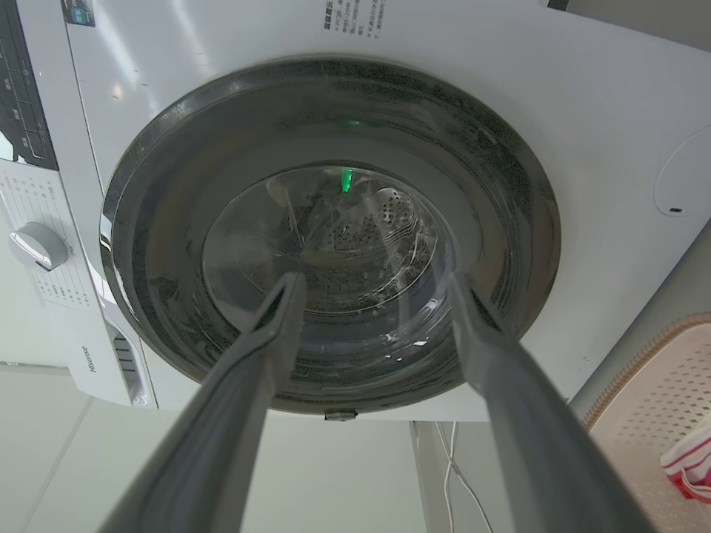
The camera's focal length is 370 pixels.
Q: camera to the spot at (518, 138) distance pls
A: About 331 millimeters
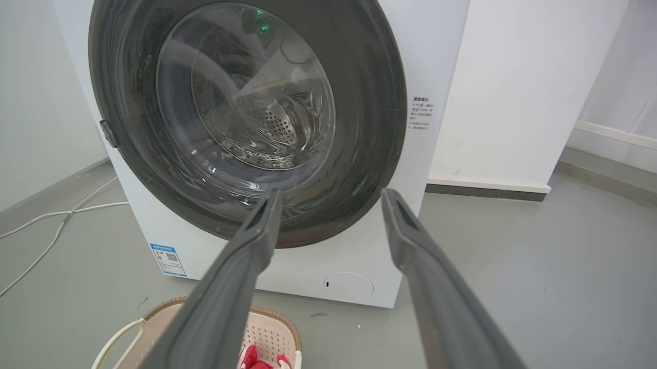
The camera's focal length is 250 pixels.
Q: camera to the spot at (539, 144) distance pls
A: About 926 millimeters
